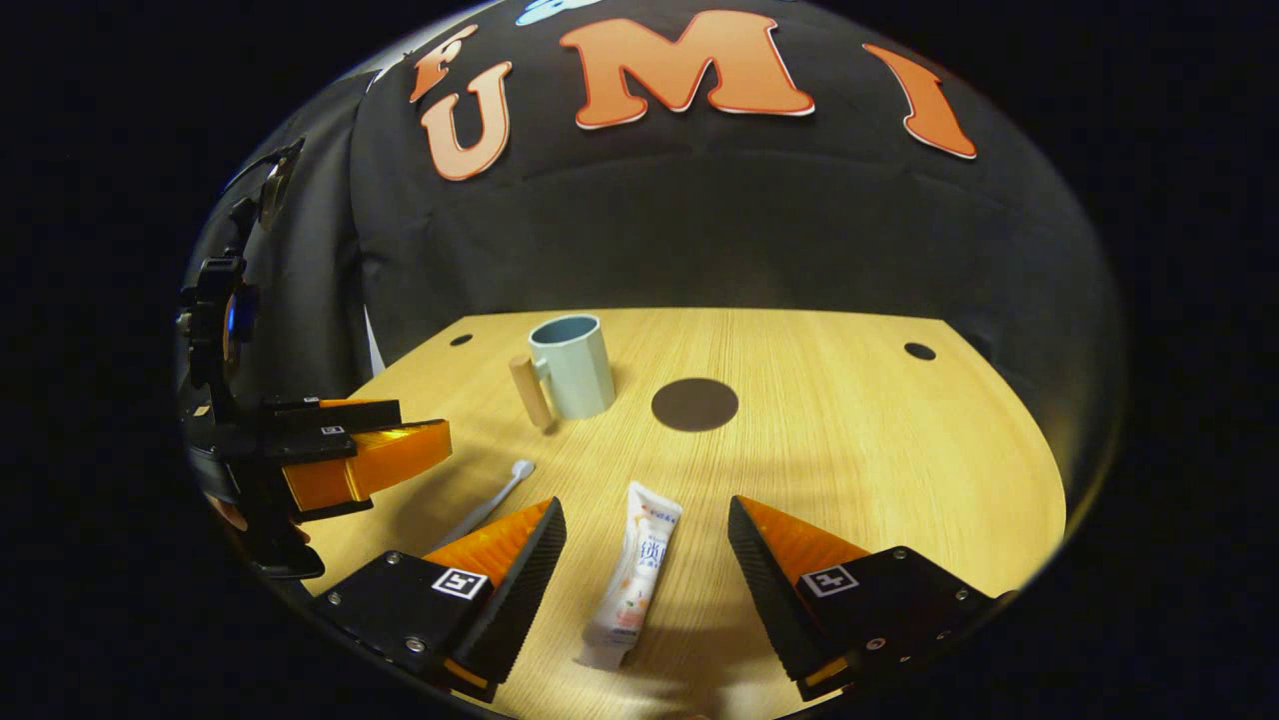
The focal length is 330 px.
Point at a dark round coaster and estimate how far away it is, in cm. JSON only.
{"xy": [694, 403], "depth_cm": 36.2}
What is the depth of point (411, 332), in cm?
90.2
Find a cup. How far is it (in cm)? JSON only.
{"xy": [566, 363], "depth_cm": 31.9}
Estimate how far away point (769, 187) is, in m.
0.415
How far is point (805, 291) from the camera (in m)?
0.536
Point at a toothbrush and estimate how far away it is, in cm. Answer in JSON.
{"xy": [522, 468], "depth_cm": 30.3}
